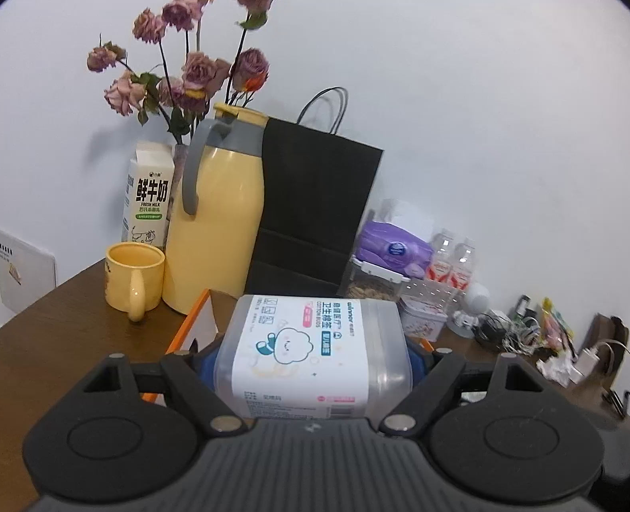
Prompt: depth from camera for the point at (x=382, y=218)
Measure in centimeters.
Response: 59 centimeters

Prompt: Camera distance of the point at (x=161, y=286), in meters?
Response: 0.41 meters

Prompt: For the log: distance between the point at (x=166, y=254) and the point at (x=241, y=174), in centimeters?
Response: 17 centimeters

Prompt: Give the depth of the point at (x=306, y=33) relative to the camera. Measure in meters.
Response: 0.52 meters

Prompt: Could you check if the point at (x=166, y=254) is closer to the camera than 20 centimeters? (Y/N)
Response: N

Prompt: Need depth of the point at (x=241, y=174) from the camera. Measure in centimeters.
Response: 39 centimeters

